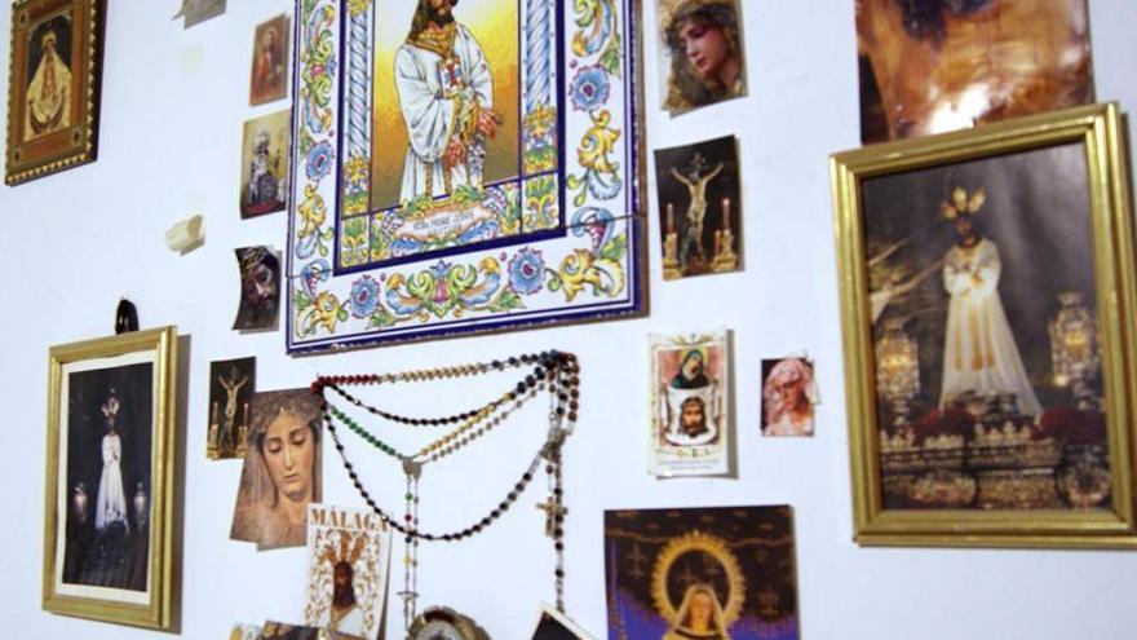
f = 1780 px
Jaw opening for the small portrait card at (690, 405)? (in centimetres) Roughly is fine.
Answer: about 5cm
Which is bigger in real life, the framed photo of virgin in dark robe at (113, 480) or the devotional card of virgin mary at (279, 469)?
Answer: the framed photo of virgin in dark robe
How long is the small portrait card at (690, 405) from one end to the other? (in centimetres) Roughly is fine.
Answer: about 9cm
Give me the width of the framed photo of virgin in dark robe at (113, 480), please. (in centimetres) Roughly is fine.
Answer: about 10cm
